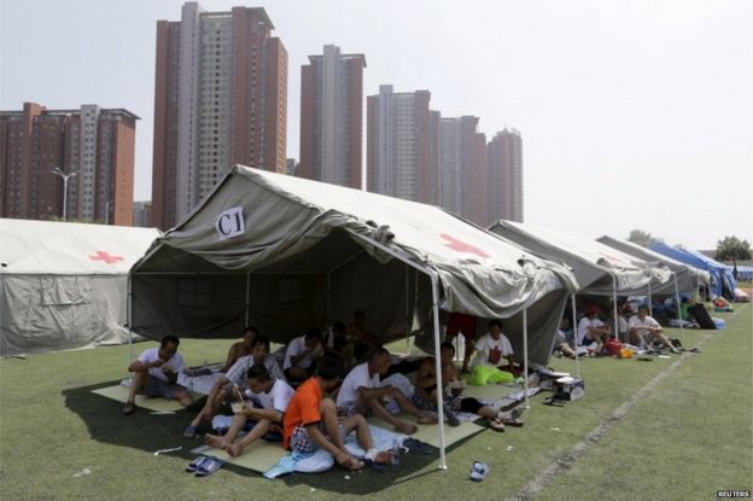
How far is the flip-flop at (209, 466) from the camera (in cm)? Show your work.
Opposite edges: (196, 474), (223, 462)
Actual size ~ 25.7 cm
Apparent size = sqrt((223 - 196)**2 + (474 - 462)**2) = 30 px
Focal length ~ 500 px
Depth = focal length * actual size / apparent size = 500 * 25.7 / 30 = 428.3 cm
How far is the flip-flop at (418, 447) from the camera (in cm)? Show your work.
Opposite edges: (402, 443), (435, 450)
Actual size ~ 33.3 cm
Apparent size = sqrt((435 - 402)**2 + (450 - 443)**2) = 34 px
Depth = focal length * actual size / apparent size = 500 * 33.3 / 34 = 489.7 cm
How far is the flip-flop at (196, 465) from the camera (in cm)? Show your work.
Opposite edges: (186, 470), (210, 458)
Actual size ~ 23.6 cm
Apparent size = sqrt((210 - 186)**2 + (470 - 458)**2) = 27 px
Depth = focal length * actual size / apparent size = 500 * 23.6 / 27 = 437.0 cm
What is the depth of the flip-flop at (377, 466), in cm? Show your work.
Opposite edges: (364, 464), (386, 470)
Actual size ~ 20.1 cm
Apparent size = sqrt((386 - 364)**2 + (470 - 464)**2) = 23 px
Depth = focal length * actual size / apparent size = 500 * 20.1 / 23 = 437.0 cm
